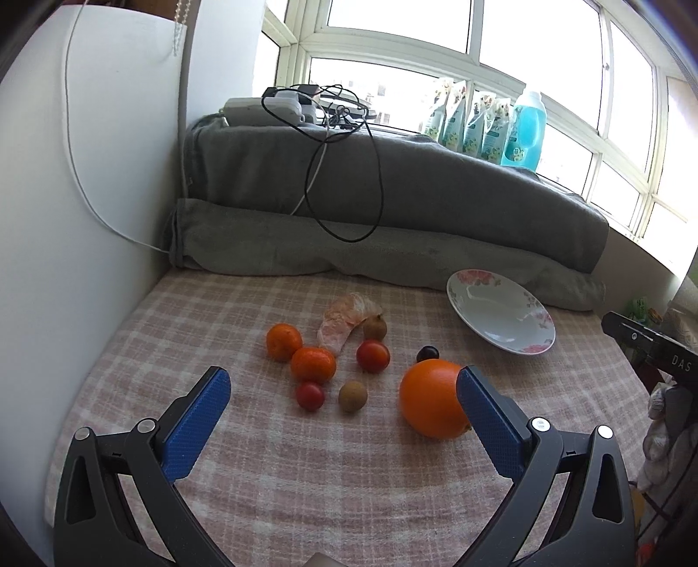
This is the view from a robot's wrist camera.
### Are the camera and the spot at pixel 541,231 separated by more than 6 inches?
yep

### How much extra distance from the camera does the spot at pixel 210,191 have compared with the spot at pixel 478,468?
Roughly 7.4 inches.

### Tell me whether the spot at pixel 213,418 is closer to the camera than the spot at pixel 244,447.
yep

### What's the camera depth reading for the spot at pixel 235,239?
About 14.0 inches.

### What's the 3D distance the spot at pixel 244,447 to the spot at pixel 213,418?
About 4.7 inches.

### Quick one: depth of the spot at pixel 467,141?
I'd estimate 25.3 inches.

